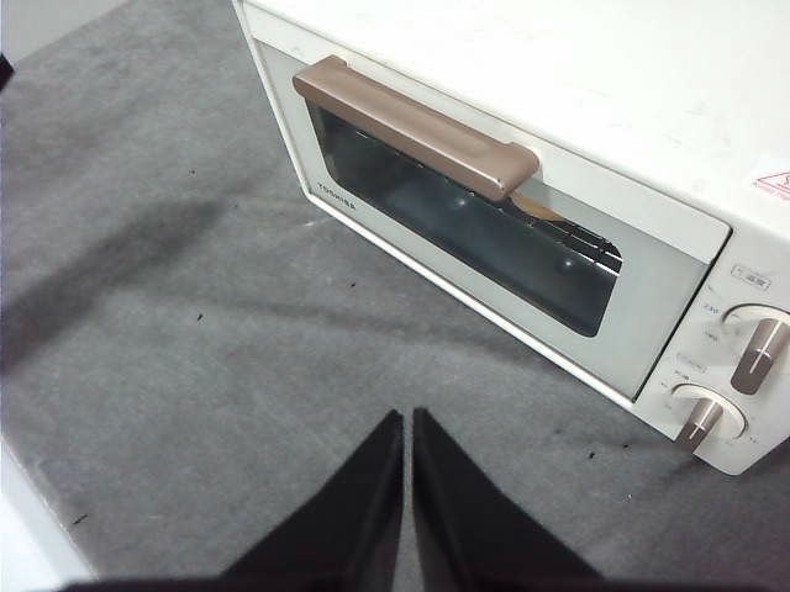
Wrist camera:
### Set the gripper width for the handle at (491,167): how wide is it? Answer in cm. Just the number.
2.5

